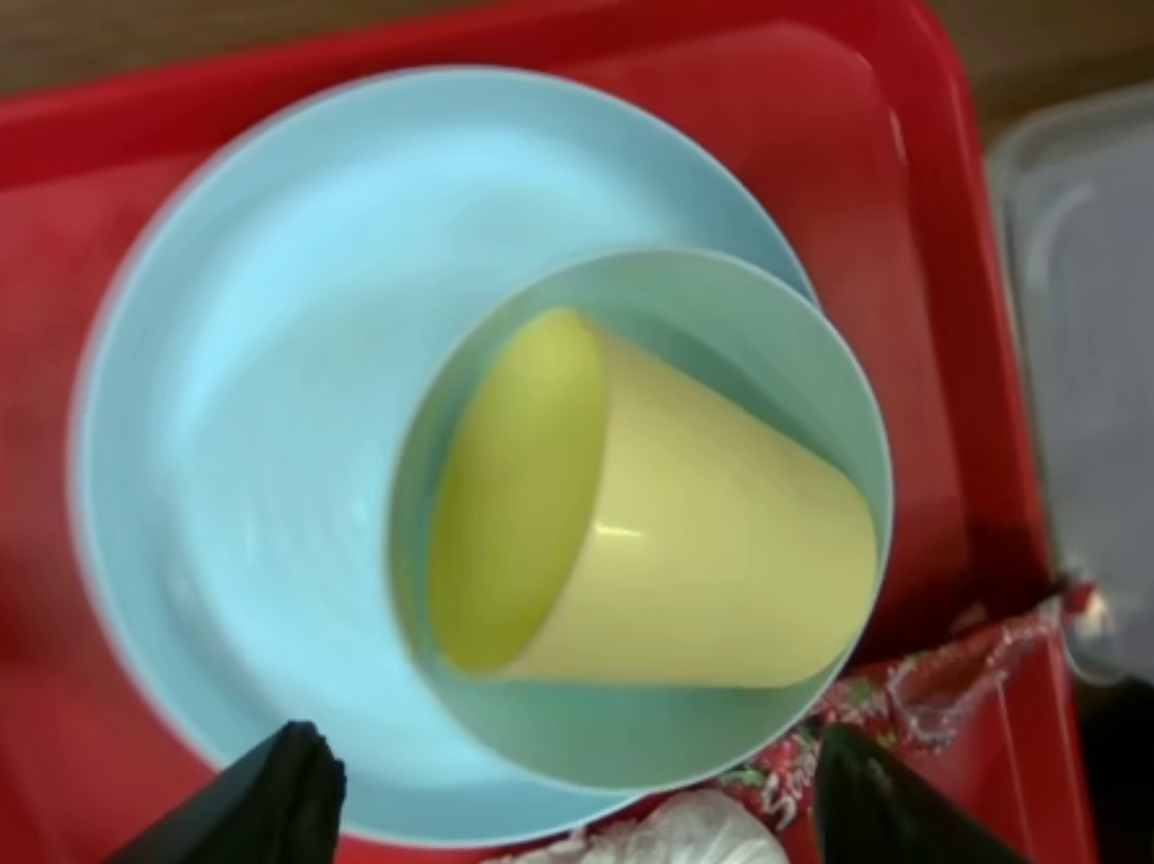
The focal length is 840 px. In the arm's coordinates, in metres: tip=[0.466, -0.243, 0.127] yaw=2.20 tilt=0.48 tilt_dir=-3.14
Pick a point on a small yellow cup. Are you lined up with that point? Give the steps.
Small yellow cup: pixel (655, 541)
Going straight down, the gripper lands at: (456, 599)
Error right in the image ~ 0.031 m
Error up in the image ~ 0.017 m
Image right, in the arm's axes = (cos(yaw), sin(yaw)) = (cos(2.20), sin(2.20)) = (-0.589, 0.808)
Image up, in the arm's axes = (-sin(yaw), cos(yaw)) = (-0.808, -0.589)
Move = error right * image right + error up * image up = 0.031 * (-0.589, 0.808) + 0.017 * (-0.808, -0.589) = (-0.032, 0.015) m
Goal = tip + move = (0.466, -0.243) + (-0.032, 0.015) = (0.434, -0.228) m
Length of the move = sqrt((-0.032)**2 + 0.015**2) = 0.035 m
Lined up (within 0.02 m)? 0.035 >= 0.02, so no
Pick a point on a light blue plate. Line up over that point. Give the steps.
Light blue plate: pixel (448, 179)
Going straight down, the gripper lands at: (456, 599)
Error right in the image ~ 0.004 m
Error up in the image ~ 0.095 m
Image right, in the arm's axes = (cos(yaw), sin(yaw)) = (cos(2.20), sin(2.20)) = (-0.589, 0.808)
Image up, in the arm's axes = (-sin(yaw), cos(yaw)) = (-0.808, -0.589)
Move = error right * image right + error up * image up = 0.004 * (-0.589, 0.808) + 0.095 * (-0.808, -0.589) = (-0.079, -0.053) m
Goal = tip + move = (0.466, -0.243) + (-0.079, -0.053) = (0.387, -0.296) m
Length of the move = sqrt((-0.079)**2 + (-0.053)**2) = 0.095 m
Lined up already (within 0.02 m)? 0.095 >= 0.02, so no
